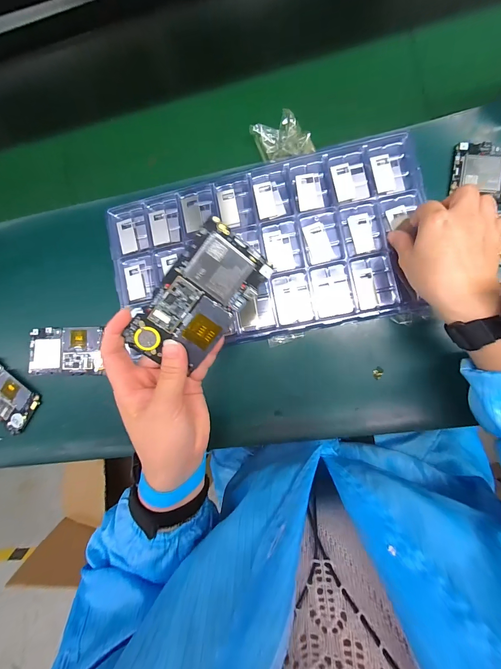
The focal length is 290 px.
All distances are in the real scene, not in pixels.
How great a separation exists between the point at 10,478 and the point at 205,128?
62.73 inches

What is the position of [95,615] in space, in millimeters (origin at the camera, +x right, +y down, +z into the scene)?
(-136, 242, 276)

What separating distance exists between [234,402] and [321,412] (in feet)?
0.349

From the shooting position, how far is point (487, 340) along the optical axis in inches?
9.40

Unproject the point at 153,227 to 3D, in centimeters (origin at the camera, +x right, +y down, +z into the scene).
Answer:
(-12.7, -14.3, 37.1)

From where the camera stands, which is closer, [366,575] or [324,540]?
[366,575]

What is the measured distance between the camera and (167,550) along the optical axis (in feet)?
0.902

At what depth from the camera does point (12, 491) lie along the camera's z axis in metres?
1.320

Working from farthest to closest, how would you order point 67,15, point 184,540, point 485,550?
point 67,15 → point 184,540 → point 485,550

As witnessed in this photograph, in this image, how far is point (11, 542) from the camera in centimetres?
131.7

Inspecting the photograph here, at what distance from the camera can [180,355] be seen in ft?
0.774

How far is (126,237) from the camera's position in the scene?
1.238ft

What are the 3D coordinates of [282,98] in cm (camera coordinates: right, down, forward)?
(6.5, -48.6, 55.9)

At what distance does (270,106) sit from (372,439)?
2.122ft

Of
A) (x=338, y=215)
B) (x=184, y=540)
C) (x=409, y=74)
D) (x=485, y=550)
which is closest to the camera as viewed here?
(x=485, y=550)

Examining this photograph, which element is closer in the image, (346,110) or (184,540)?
(184,540)

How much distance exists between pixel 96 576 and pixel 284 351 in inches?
11.39

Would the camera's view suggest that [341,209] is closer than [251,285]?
No

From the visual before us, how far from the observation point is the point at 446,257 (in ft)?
0.822

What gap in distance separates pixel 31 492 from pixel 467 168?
1.833m

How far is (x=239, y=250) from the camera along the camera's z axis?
0.226 meters

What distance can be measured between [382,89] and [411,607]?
0.722 m

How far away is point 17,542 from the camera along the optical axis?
1.324 metres
